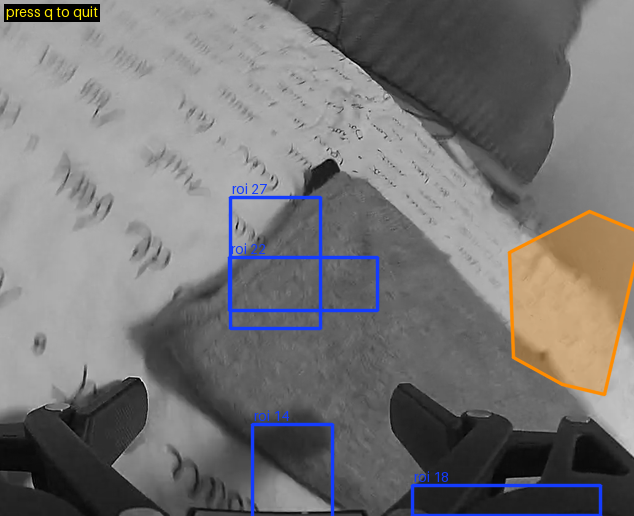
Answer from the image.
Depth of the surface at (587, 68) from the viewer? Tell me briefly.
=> Maybe 167.6 cm.
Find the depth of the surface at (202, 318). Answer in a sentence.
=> It's 16.9 cm away.
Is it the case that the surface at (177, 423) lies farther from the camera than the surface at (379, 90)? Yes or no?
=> No
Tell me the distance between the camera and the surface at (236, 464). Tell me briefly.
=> 14.6 cm.
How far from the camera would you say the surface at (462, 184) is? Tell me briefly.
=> About 69.1 cm from the camera.
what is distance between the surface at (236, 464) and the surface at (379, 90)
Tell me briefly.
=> 69.2 cm
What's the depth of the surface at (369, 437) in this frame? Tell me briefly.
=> Maybe 18.9 cm.
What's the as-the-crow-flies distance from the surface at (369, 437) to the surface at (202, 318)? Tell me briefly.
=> Around 9.0 cm.
